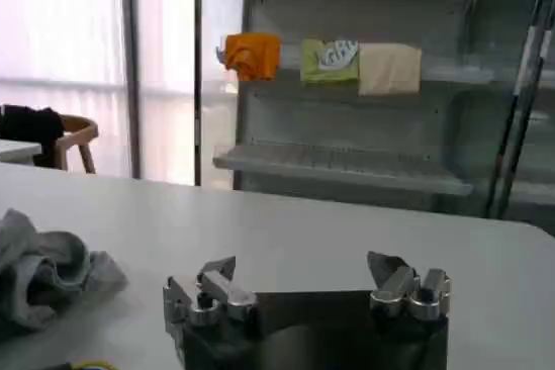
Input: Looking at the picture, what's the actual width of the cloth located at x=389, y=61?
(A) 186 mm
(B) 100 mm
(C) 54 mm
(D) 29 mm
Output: (A) 186 mm
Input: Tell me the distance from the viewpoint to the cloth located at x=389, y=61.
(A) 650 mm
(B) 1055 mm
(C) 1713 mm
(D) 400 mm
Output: (B) 1055 mm
